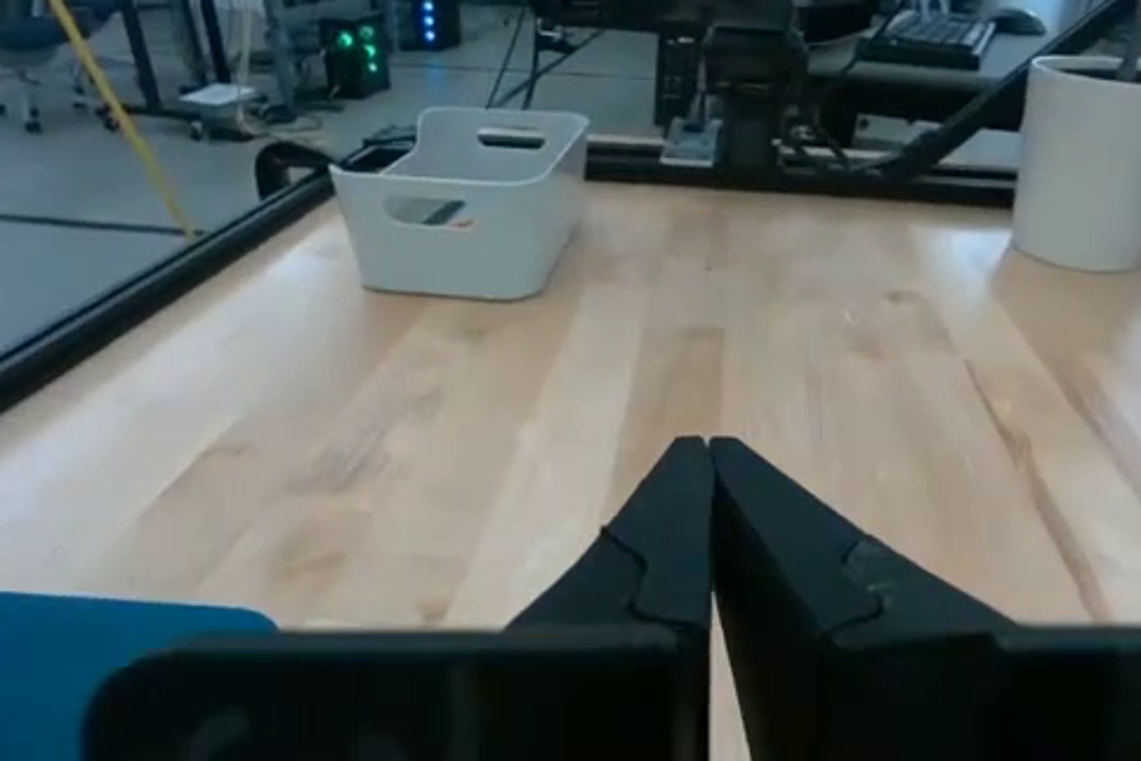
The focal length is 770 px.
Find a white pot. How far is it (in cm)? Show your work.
Pixel: (1111, 156)
Endpoints: (1104, 271), (1136, 62)
Apparent size = sqrt((1136 - 1104)**2 + (271 - 62)**2) = 211 px
True size ~ 15.7 cm
Distance from the camera = focal length * true size / apparent size = 770 * 15.7 / 211 = 57.3 cm
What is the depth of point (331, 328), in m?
0.47
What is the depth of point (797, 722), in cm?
6.6
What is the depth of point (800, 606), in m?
0.06
